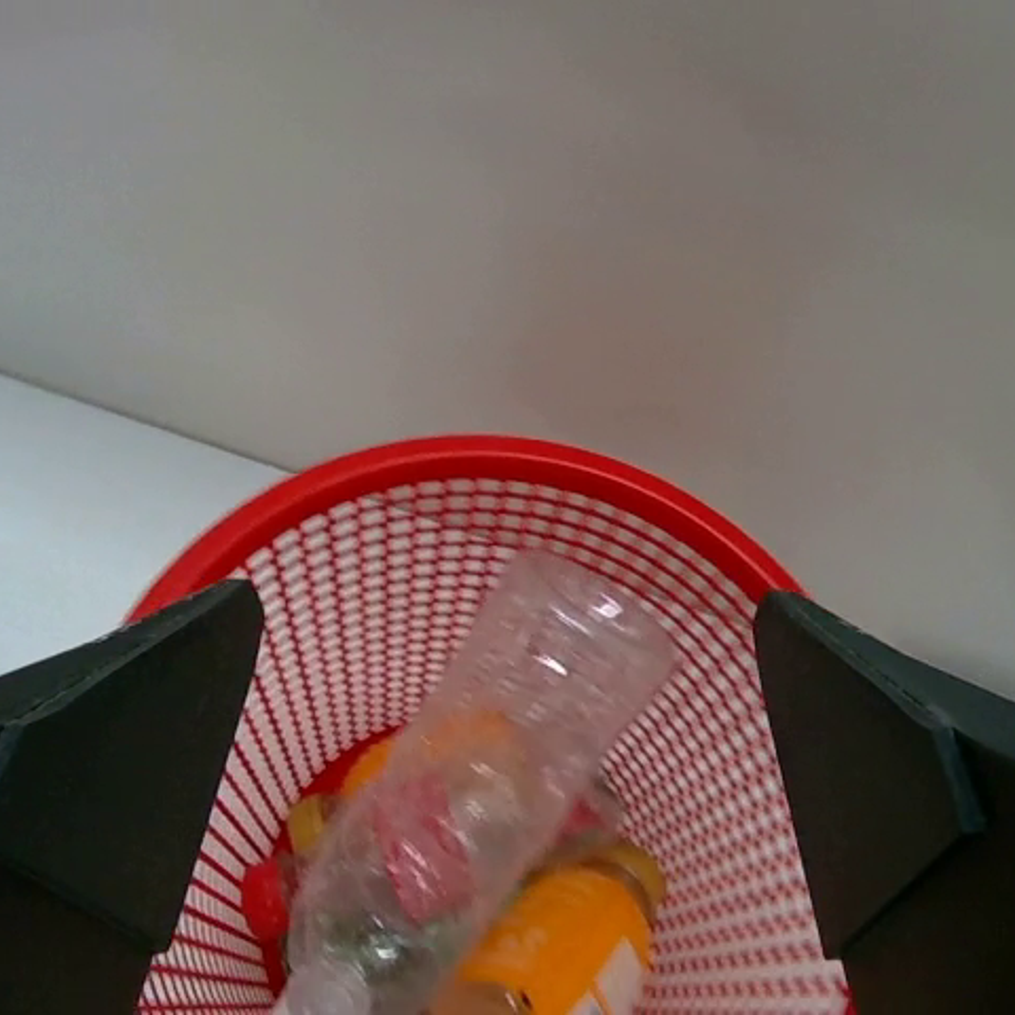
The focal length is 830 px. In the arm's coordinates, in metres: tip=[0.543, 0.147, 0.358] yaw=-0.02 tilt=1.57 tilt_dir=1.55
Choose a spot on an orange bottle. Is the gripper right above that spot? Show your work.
Orange bottle: pixel (569, 950)
Where the gripper would land: (420, 908)
Gap right in the image ≈ 0.060 m
Gap up in the image ≈ -0.009 m
Image right, in the arm's axes = (cos(yaw), sin(yaw)) = (cos(-0.02), sin(-0.02)) = (1.000, -0.020)
Image up, in the arm's axes = (-sin(yaw), cos(yaw)) = (0.020, 1.000)
Move = gap right × image right + gap up × image up = 0.060 × (1.000, -0.020) + (-0.009) × (0.020, 1.000) = (0.060, -0.010) m
Target = tip + move = (0.543, 0.147) + (0.060, -0.010) = (0.603, 0.137) m
Length of the move = √(0.060² + (-0.010)²) = 0.061 m
Lined up (within 0.02 m)? 0.061 ≥ 0.02, so no
